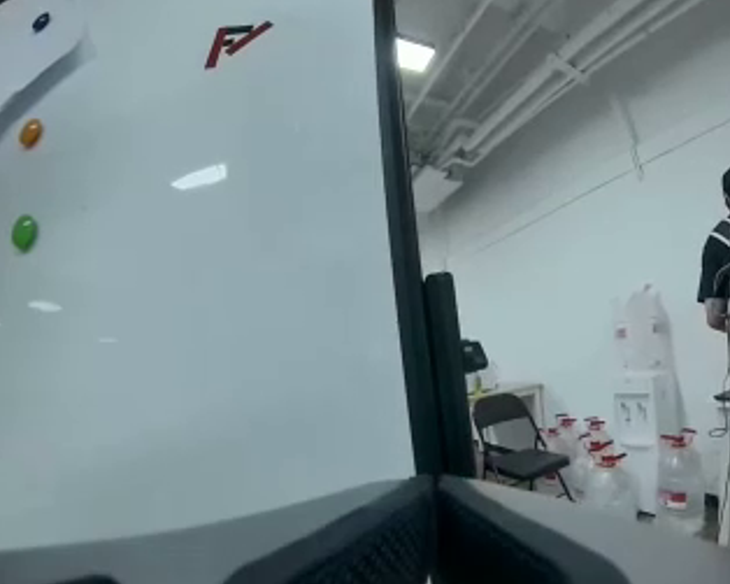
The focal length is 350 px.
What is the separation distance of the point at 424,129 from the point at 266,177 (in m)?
3.35

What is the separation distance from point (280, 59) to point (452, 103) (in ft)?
10.19

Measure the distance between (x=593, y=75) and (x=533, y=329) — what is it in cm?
216.0

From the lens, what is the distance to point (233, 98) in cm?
29.1

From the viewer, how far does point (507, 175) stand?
3104 mm

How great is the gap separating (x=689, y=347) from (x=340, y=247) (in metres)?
2.26

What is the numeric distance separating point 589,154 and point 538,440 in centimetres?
217.7

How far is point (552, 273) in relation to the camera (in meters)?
2.56

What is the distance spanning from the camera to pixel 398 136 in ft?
0.91

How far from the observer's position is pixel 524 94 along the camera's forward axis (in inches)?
83.49

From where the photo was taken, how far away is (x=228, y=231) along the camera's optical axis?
26.5cm

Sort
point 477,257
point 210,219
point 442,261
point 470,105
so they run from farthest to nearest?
point 442,261, point 477,257, point 470,105, point 210,219

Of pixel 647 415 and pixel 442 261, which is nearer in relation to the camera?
pixel 647 415

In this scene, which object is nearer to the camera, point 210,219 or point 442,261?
point 210,219

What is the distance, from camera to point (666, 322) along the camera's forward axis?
1.62m

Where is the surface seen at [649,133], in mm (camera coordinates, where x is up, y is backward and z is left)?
(1094, -1744, -1840)

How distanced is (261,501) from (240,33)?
1.358 ft

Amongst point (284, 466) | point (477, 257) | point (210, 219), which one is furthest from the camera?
point (477, 257)

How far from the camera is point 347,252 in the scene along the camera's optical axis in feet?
0.85

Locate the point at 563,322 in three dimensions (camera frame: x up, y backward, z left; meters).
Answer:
(-0.232, -2.416, -1.525)

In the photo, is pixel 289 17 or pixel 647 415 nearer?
pixel 289 17

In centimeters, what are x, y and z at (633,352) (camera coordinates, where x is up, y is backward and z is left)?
(-36.7, -171.3, -160.8)

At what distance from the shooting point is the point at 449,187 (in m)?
3.59
